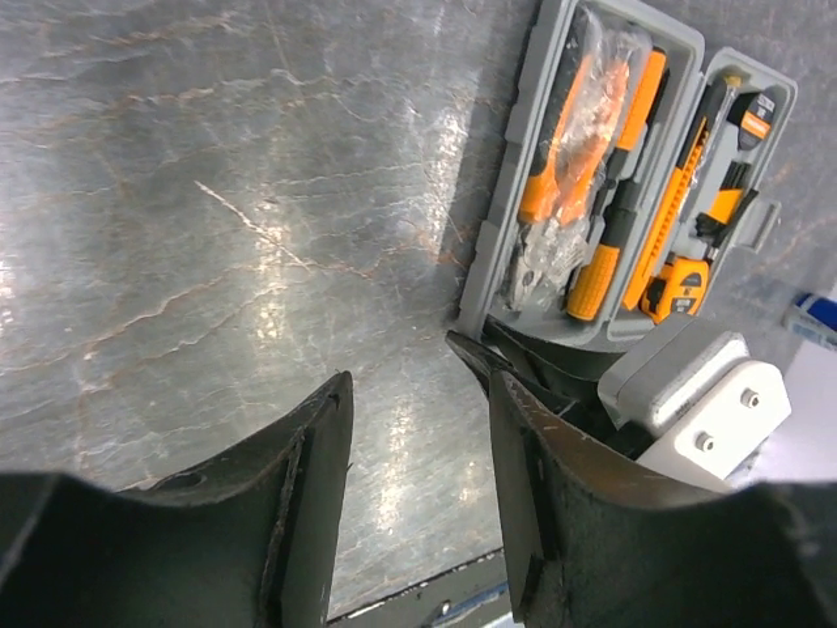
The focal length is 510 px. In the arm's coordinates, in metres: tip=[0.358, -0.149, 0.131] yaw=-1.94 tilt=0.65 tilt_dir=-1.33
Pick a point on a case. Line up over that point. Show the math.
Case: pixel (617, 327)
Spot straight below the gripper: (283, 250)
Gap right in the picture ≈ 0.234 m
Gap up in the picture ≈ -0.104 m
Picture right, in the arm's axes = (cos(yaw), sin(yaw)) = (cos(-1.94), sin(-1.94)) = (-0.361, -0.933)
Picture up, in the arm's axes = (-sin(yaw), cos(yaw)) = (0.933, -0.361)
Move = gap right × picture right + gap up × picture up = 0.234 × (-0.361, -0.933) + (-0.104) × (0.933, -0.361) = (-0.182, -0.181) m
Goal = tip + move = (0.358, -0.149) + (-0.182, -0.181) = (0.176, -0.330) m
Distance to move = √((-0.182)² + (-0.181)²) = 0.257 m
Already lined up (within 0.02 m)? 0.257 ≥ 0.02, so no
